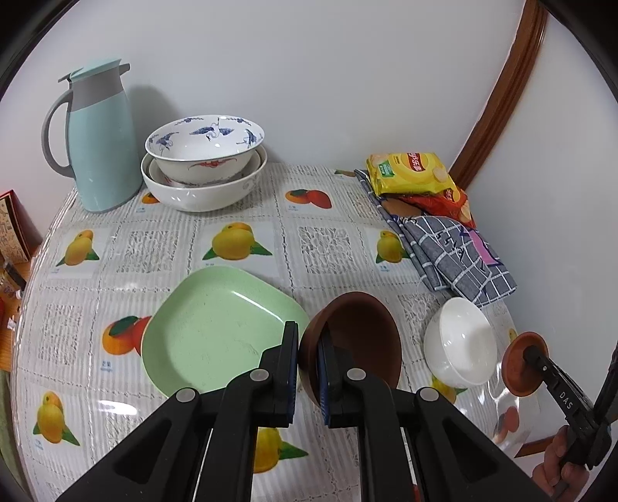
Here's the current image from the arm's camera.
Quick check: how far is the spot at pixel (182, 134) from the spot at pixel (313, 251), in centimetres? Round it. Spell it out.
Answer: thirty centimetres
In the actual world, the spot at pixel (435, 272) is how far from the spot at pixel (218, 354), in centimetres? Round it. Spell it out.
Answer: thirty-two centimetres
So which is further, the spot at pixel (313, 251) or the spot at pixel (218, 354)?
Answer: the spot at pixel (313, 251)
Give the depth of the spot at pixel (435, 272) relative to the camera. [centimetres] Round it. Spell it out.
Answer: thirty-three centimetres
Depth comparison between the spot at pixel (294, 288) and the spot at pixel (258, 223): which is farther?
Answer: the spot at pixel (258, 223)
